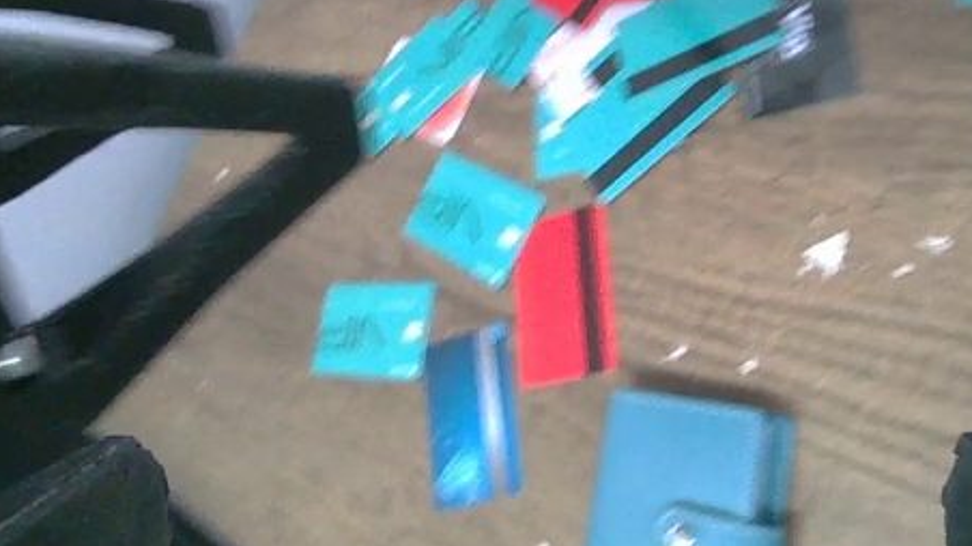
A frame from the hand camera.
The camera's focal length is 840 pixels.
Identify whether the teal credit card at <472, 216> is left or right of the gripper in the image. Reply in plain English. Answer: To bring the tool in line with the teal credit card at <472, 216>, nudge it left.
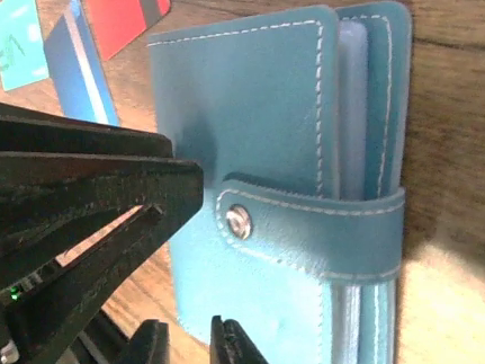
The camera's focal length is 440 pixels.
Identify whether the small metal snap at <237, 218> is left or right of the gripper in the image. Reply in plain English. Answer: To bring the tool in line with the small metal snap at <237, 218>, nudge it right.
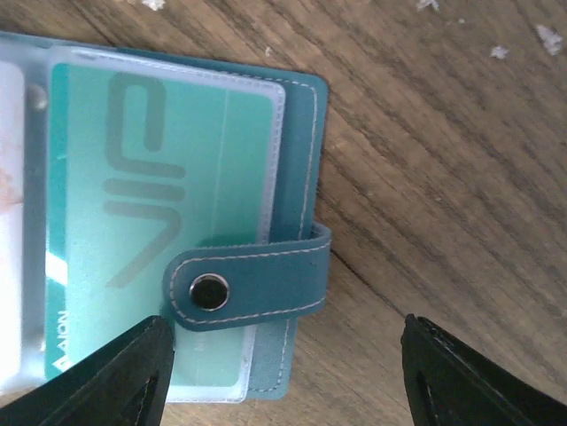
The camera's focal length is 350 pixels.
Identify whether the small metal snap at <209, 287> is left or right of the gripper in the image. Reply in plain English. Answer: To bring the tool in line with the small metal snap at <209, 287>, nudge it left.
